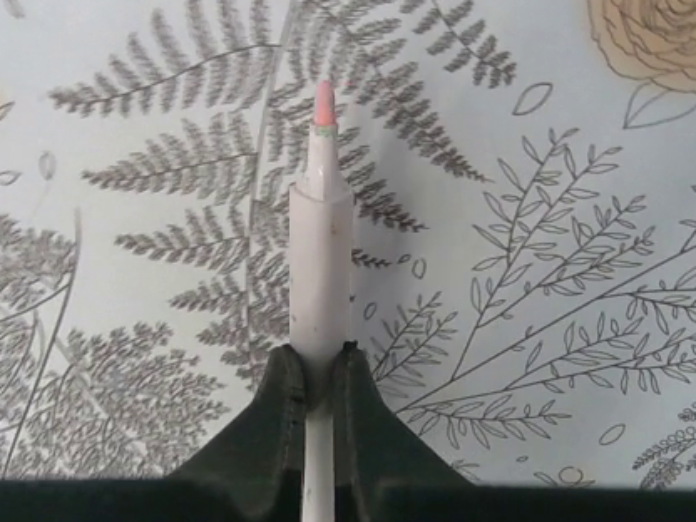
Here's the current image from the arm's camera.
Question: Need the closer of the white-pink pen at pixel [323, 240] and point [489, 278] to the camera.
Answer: The white-pink pen at pixel [323, 240].

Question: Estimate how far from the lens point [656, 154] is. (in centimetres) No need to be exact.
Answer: Approximately 14 cm.

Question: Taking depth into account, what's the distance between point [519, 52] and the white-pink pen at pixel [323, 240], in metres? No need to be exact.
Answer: Approximately 0.06 m.

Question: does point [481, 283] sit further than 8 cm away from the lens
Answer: Yes.

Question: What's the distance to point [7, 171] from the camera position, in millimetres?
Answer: Approximately 163 mm.

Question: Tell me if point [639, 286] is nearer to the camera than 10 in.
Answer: Yes.

